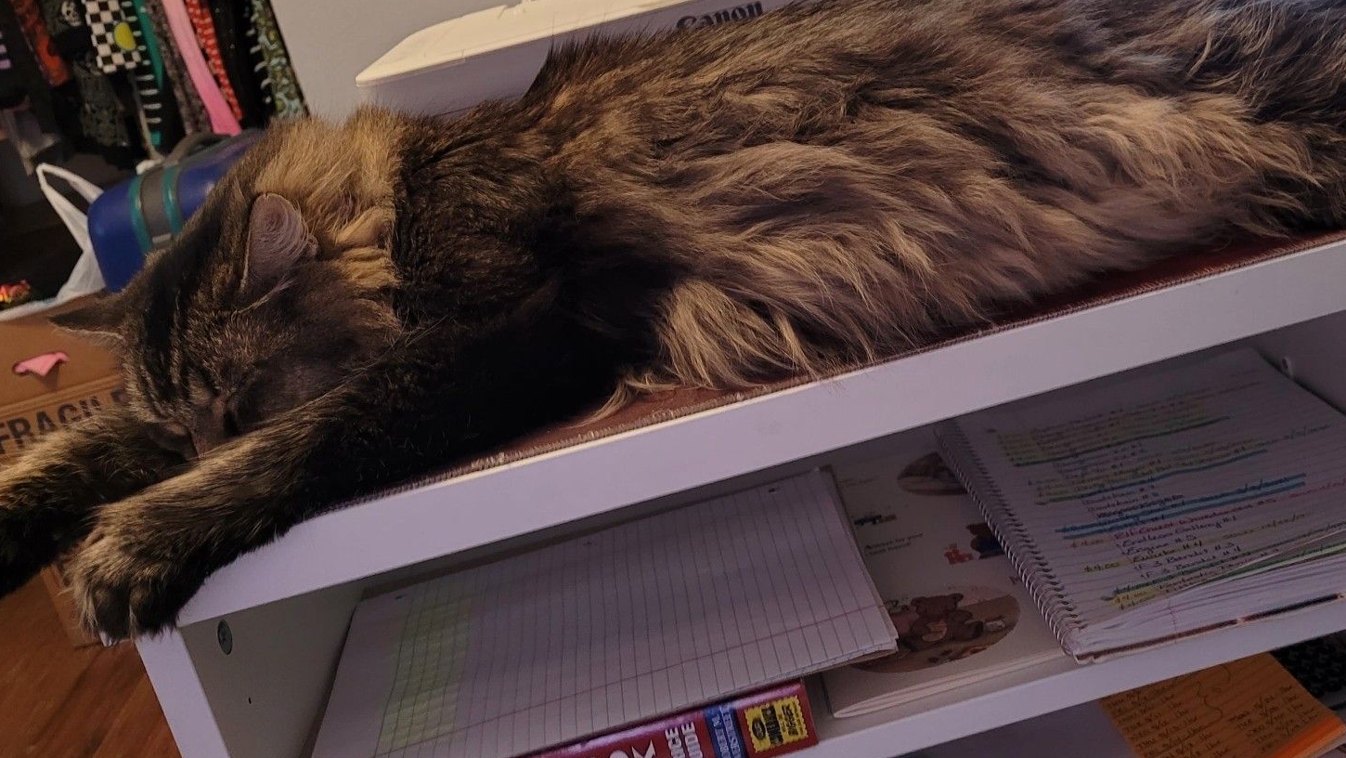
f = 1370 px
Input: How far from the camera would you say the yellow sticky note is, in centimeters?
Output: 69.2 centimeters
Input: Tell me how far into the scene the cardboard box near [26, 398] sits, measured from the camera. (in centimeters)
Output: 139.3 centimeters
Input: For the log: distance between the cardboard box near [26, 398] and point [454, 76], in centimeters?
Output: 97.5 centimeters
Input: Distance of the handwritten notes page near [594, 635] from the lens, in centimeters?
Output: 65.2 centimeters
